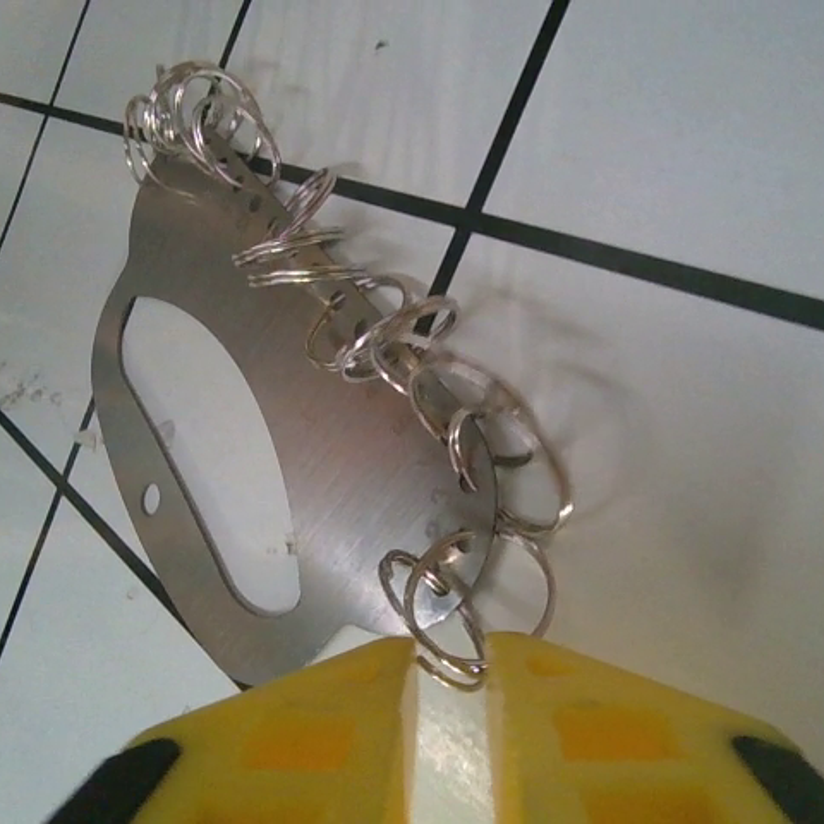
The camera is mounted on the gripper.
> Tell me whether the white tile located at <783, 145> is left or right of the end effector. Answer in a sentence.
With respect to the fingers, the white tile located at <783, 145> is located on the right.
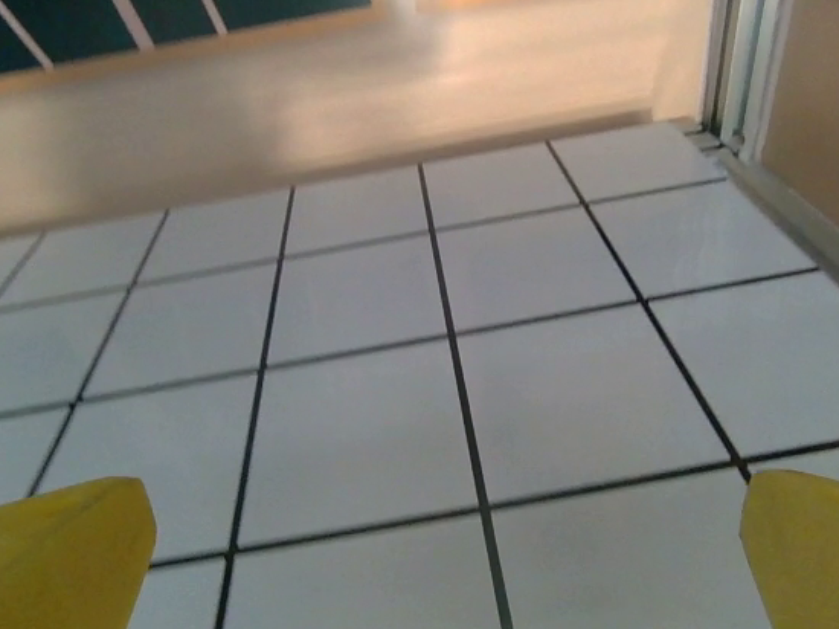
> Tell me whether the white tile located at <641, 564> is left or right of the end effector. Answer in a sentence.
With respect to the fingers, the white tile located at <641, 564> is located on the right.
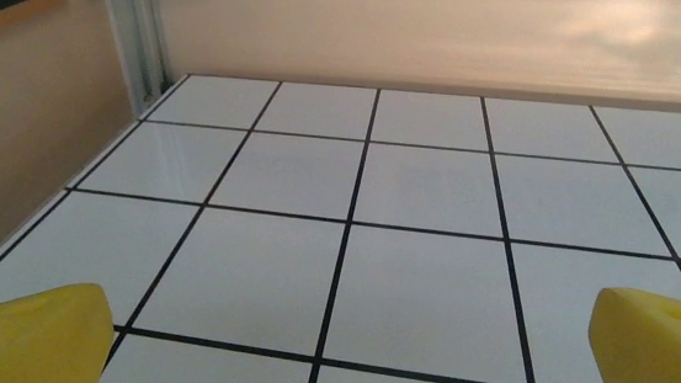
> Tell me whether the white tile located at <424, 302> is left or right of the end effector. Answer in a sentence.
With respect to the fingers, the white tile located at <424, 302> is located on the right.
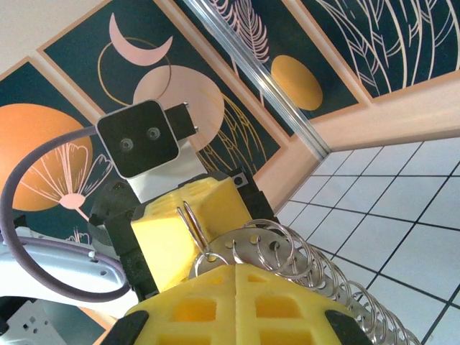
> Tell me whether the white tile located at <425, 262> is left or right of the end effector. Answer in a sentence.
With respect to the fingers, the white tile located at <425, 262> is located on the right.
